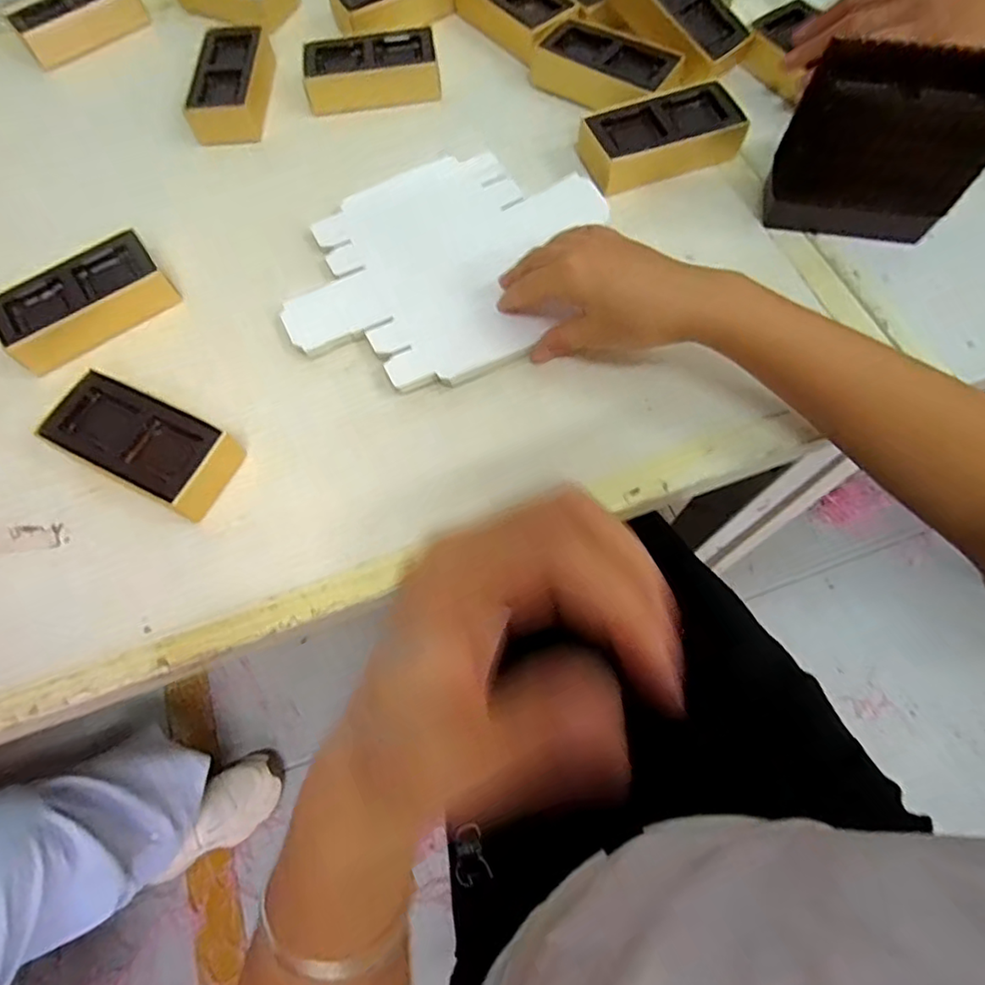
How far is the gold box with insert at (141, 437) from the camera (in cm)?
36.8
